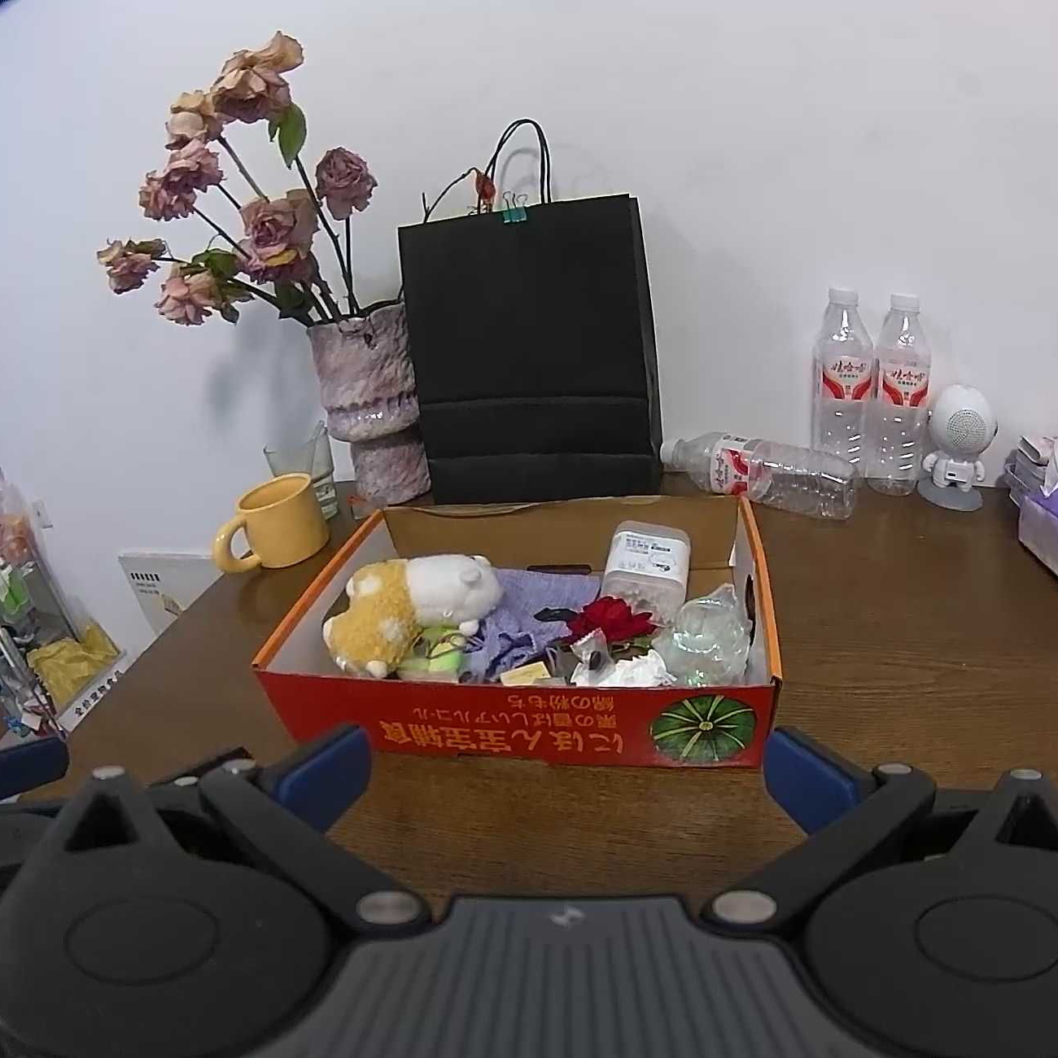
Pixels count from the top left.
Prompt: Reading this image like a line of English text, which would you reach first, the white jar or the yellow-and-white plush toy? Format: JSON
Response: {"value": "the yellow-and-white plush toy"}

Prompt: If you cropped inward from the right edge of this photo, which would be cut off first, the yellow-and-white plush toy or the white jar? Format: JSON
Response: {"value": "the white jar"}

